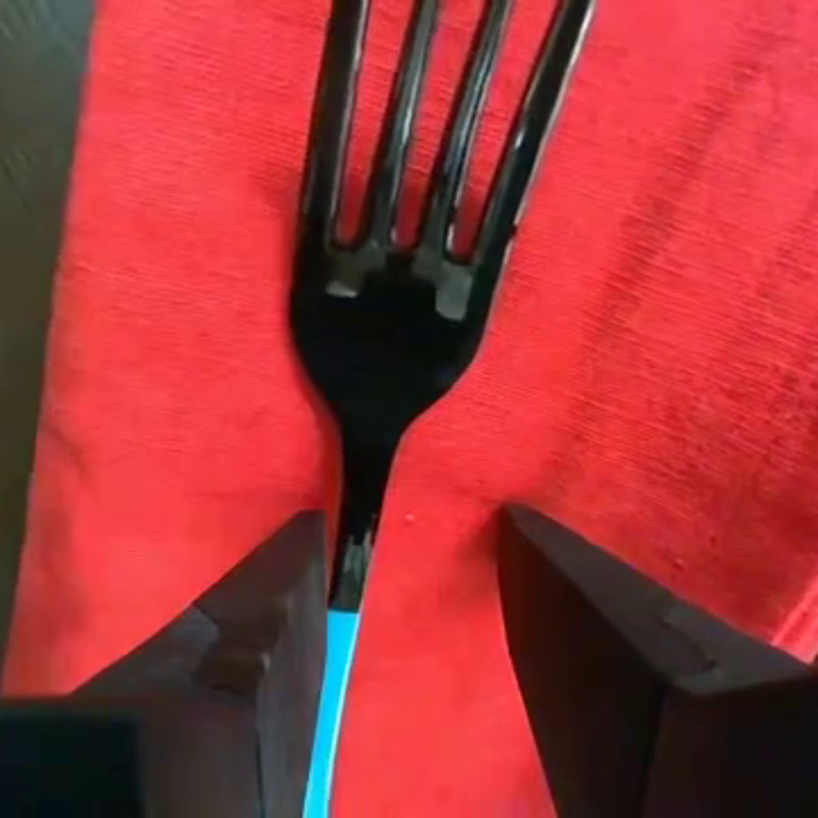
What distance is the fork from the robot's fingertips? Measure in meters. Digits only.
0.037
